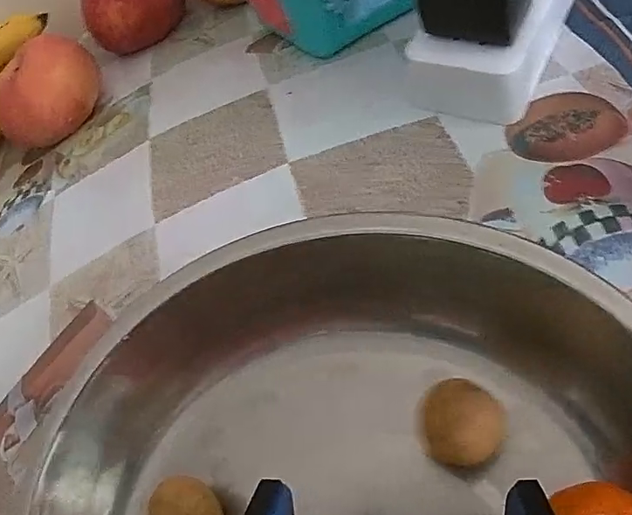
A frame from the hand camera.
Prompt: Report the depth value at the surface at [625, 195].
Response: 177 mm.

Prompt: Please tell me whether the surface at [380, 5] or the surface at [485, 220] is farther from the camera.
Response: The surface at [380, 5].

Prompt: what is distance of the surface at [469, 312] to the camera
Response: 160 mm.

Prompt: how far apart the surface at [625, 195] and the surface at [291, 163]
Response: 137 mm.

